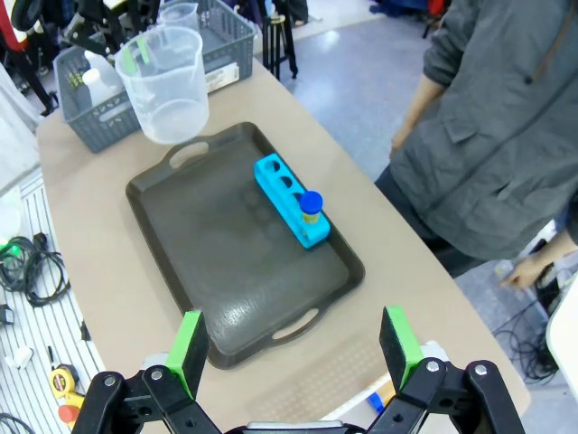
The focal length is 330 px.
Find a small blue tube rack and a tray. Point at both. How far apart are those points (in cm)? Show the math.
Small blue tube rack: at (284, 190), depth ≈ 53.4 cm
Tray: at (231, 261), depth ≈ 54.1 cm
Offset in the image plane ≈ 14.7 cm
Depth offset = 54.1 - 53.4 = 0.7 cm
Straight-line distance = √(offset in the image plane² + depth offset²) = √(14.7² + 0.7²) = 14.7 cm
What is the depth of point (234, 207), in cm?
58.3
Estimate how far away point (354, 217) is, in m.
0.59
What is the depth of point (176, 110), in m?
0.32
